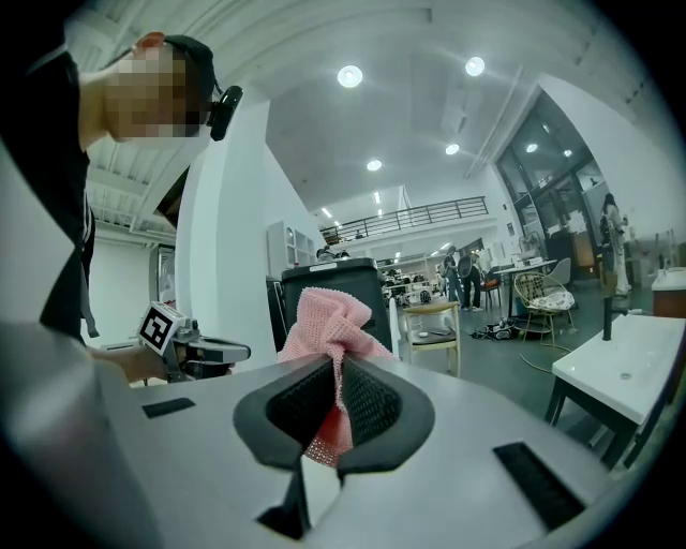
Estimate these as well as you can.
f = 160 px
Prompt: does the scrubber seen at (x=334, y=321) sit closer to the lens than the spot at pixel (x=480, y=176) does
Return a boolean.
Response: True

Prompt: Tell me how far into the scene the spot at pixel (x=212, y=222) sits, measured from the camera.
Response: 46.2 centimetres

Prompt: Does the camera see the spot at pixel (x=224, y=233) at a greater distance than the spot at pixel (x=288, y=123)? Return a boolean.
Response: False

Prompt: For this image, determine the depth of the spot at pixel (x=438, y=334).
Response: 113.5 centimetres

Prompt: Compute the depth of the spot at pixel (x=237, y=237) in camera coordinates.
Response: 55.8 centimetres

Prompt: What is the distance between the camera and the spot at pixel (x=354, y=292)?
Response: 78.6 centimetres

